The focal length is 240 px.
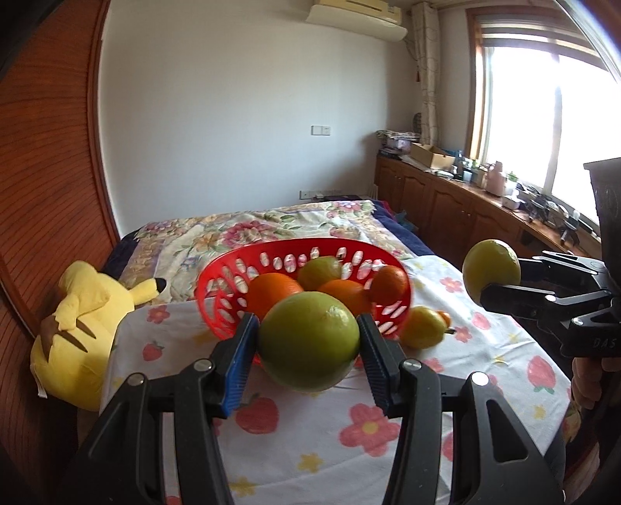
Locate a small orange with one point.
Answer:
(446, 318)

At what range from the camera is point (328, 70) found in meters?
1.54

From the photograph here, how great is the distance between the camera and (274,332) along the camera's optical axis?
3.67 inches

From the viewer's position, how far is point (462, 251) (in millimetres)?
1341

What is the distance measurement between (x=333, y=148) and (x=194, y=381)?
85.38 inches

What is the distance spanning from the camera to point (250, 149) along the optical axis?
5.819ft

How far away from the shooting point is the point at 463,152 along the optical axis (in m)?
1.51

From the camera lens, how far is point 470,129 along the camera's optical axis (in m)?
1.36

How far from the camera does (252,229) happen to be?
1135 millimetres

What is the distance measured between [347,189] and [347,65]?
1204 mm

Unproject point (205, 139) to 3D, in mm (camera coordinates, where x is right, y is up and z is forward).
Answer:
(-822, 939, 1610)

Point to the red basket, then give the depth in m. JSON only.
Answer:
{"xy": [229, 272], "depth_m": 0.309}

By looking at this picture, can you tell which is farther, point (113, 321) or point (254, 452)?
point (113, 321)

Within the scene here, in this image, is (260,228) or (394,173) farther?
(394,173)

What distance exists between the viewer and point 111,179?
1461mm

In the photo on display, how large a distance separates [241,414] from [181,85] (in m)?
2.06

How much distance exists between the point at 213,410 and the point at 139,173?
217.9 centimetres

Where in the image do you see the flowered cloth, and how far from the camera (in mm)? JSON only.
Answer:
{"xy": [373, 427], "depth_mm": 202}

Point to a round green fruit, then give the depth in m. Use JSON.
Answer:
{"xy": [309, 341], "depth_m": 0.088}

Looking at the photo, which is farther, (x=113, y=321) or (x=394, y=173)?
(x=394, y=173)

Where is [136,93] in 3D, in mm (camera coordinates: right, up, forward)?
(-1361, 1299, 1162)

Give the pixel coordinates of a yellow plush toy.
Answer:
[78,330]

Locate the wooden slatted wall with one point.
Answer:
[43, 194]
